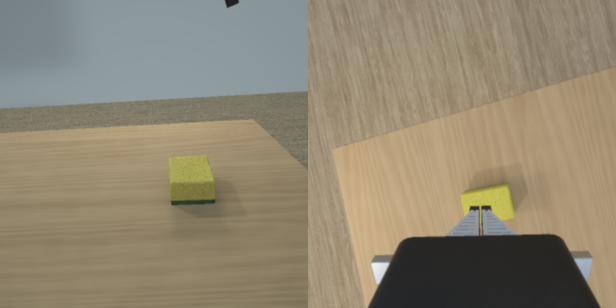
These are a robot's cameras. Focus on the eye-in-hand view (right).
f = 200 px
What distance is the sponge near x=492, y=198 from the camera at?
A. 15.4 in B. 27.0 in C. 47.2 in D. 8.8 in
A

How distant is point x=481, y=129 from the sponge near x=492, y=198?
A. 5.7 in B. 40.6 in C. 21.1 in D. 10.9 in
A

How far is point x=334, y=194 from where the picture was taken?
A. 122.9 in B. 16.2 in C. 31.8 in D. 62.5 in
D

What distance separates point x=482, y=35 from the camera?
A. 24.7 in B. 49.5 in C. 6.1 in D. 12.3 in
B

